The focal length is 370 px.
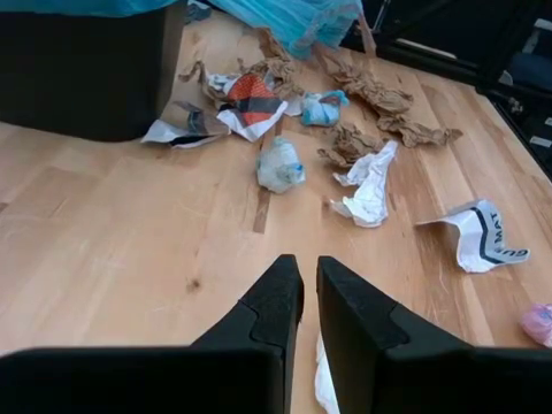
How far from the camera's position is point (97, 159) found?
304 millimetres

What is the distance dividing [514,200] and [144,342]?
0.42m

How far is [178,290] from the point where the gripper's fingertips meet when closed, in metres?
0.15

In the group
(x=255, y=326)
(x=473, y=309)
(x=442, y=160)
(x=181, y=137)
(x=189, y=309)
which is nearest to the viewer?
(x=255, y=326)

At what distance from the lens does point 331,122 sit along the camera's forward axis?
439mm

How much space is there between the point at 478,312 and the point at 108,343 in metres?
0.26

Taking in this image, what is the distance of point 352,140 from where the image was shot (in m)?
0.40

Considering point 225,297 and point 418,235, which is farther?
point 418,235

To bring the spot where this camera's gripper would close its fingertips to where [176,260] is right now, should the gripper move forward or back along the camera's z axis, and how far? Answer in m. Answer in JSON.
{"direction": "forward", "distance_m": 0.142}

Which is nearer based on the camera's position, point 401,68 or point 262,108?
point 262,108

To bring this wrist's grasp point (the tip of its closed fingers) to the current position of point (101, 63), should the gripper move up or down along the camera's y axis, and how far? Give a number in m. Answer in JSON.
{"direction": "up", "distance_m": 0.124}

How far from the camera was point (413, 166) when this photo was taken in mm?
425

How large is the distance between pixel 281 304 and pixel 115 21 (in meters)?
0.25

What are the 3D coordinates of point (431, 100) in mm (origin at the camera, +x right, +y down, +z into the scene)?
(250, -171, 598)

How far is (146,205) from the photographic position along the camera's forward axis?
280 mm

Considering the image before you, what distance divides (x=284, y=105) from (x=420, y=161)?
0.580 feet

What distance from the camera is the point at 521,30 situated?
663 mm

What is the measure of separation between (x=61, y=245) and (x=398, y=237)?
0.855 feet

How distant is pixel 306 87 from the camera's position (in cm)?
50.5

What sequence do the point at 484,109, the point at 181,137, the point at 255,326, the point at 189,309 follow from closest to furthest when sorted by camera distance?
the point at 255,326 → the point at 189,309 → the point at 181,137 → the point at 484,109

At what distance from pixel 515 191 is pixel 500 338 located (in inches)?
9.49

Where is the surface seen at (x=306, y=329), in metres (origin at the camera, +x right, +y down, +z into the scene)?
(0.019, 0.078, 0.237)

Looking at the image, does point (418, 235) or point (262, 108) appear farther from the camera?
point (262, 108)

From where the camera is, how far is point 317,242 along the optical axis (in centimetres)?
29.7

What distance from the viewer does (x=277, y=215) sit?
1.008 ft

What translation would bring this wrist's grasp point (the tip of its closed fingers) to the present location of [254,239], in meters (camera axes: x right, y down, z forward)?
(-0.026, 0.004, 0.173)

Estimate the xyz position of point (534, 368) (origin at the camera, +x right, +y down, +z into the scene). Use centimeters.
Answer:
(2.5, 1.5, 3.5)
